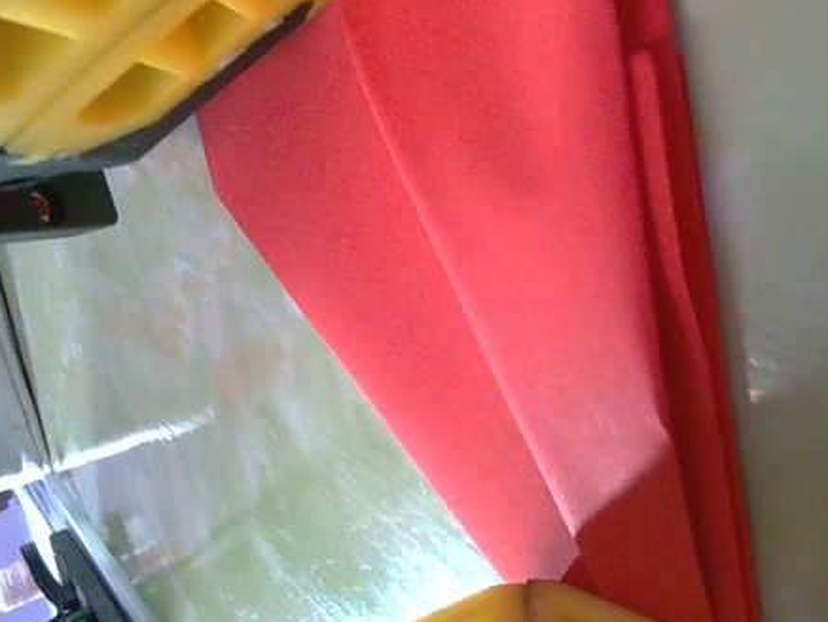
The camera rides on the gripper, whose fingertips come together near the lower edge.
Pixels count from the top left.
Gripper needs to face the red sheet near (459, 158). What's the shift across and up/down?
Translate 0.8 cm to the left and 5.5 cm up.

What depth would a depth sensor at the camera report for the red sheet?
That's 8.1 cm.

